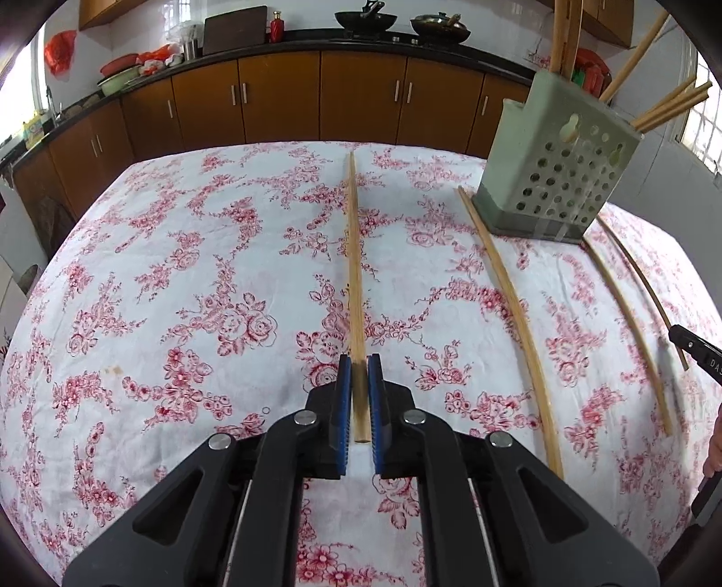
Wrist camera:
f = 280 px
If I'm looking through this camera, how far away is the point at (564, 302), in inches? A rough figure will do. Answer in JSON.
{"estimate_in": 7}

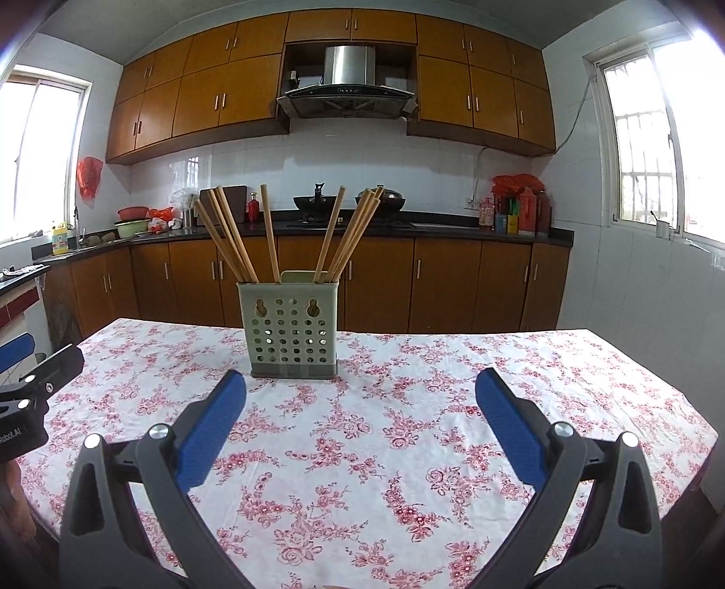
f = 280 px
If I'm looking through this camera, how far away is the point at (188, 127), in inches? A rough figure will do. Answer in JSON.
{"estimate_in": 54}

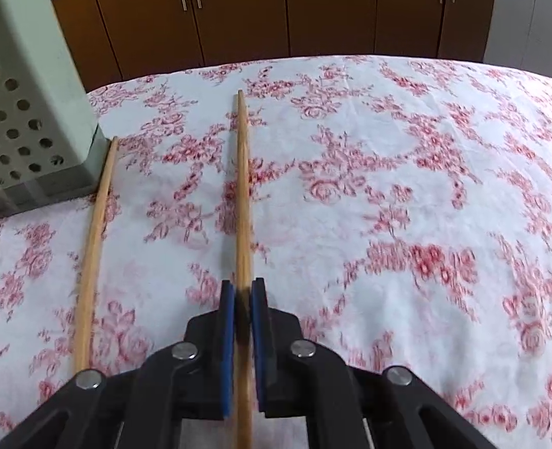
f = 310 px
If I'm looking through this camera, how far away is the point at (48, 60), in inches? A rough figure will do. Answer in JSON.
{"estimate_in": 4}

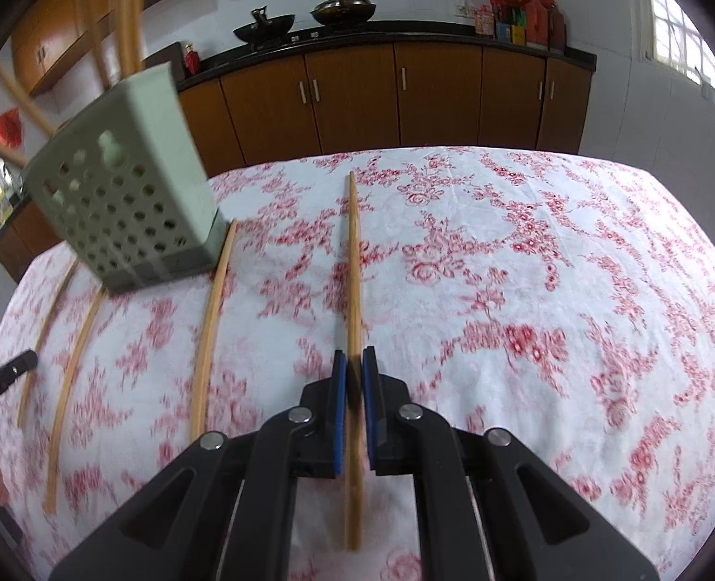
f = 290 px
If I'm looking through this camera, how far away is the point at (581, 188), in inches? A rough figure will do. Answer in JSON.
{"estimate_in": 9}

